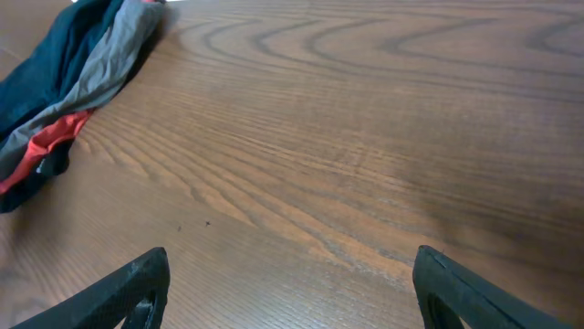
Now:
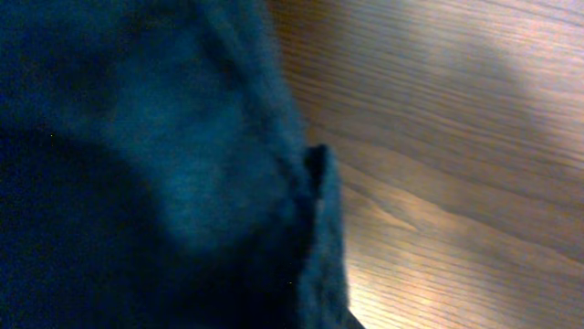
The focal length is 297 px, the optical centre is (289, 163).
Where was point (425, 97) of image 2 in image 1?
[373, 159]
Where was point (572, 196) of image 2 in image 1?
[505, 247]
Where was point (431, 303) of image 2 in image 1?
out of view
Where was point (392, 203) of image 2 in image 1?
[336, 245]
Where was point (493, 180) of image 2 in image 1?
[426, 229]
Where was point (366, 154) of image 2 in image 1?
[321, 205]
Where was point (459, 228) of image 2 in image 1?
[391, 271]
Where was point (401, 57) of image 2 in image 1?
[358, 130]
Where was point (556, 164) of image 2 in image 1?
[489, 215]
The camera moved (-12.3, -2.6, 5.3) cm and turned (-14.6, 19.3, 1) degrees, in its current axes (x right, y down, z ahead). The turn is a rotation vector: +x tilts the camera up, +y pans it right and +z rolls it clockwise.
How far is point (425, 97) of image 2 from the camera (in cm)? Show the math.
Match in image 1: (373, 159)
Lens distortion: small
Corrected for the turn = (373, 159) rotated by (14.6, -19.3, -1) degrees = (271, 82)
Parallax in x = 271 - 425 = -154 px
Pixels from centre = 271 - 289 = -18 px
Depth = (focal length * move right - pixels from centre * move ahead) / parallax = (297 * (-12.3) - (-18) * 5.3) / (-154) = (-3653.1 - (-95.4)) / (-154) = -3557.7 / (-154) = 23.1 cm
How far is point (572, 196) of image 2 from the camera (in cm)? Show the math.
Match in image 1: (505, 247)
Lens distortion: small
Corrected for the turn = (505, 247) rotated by (14.6, -19.3, -1) degrees = (374, 160)
Parallax in x = 374 - 572 = -198 px
Pixels from centre = 374 - 289 = 85 px
Depth = (focal length * move right - pixels from centre * move ahead) / parallax = (297 * (-12.3) - 85 * 5.3) / (-198) = (-3653.1 - 450.5) / (-198) = -4103.6 / (-198) = 20.7 cm
